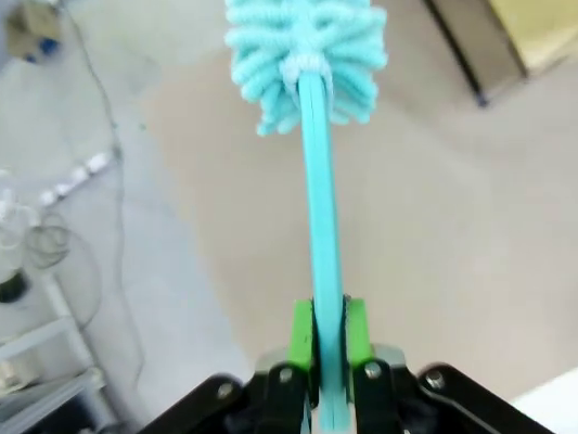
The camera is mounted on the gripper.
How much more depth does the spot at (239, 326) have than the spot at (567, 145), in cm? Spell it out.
eleven centimetres
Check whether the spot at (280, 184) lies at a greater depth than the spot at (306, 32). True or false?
true
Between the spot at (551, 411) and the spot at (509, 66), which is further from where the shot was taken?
the spot at (551, 411)
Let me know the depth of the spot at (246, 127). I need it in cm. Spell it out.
forty-eight centimetres
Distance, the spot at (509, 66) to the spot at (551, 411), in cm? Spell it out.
sixty-one centimetres
